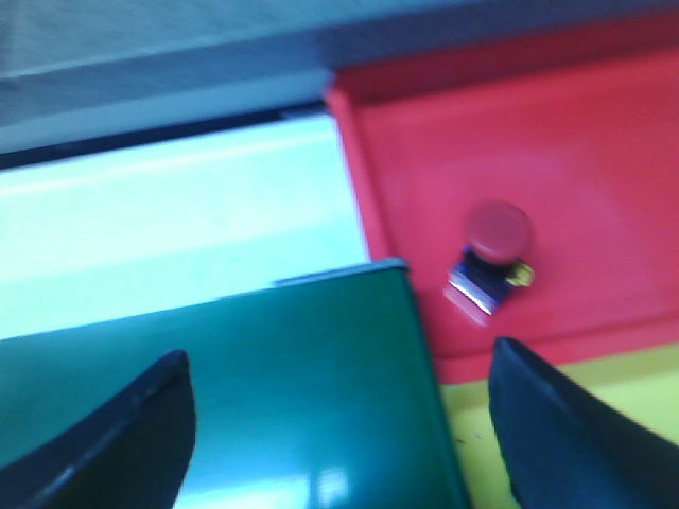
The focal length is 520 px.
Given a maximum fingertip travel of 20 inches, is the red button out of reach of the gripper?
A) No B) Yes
A) No
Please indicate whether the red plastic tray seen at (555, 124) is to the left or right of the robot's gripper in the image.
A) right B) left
A) right
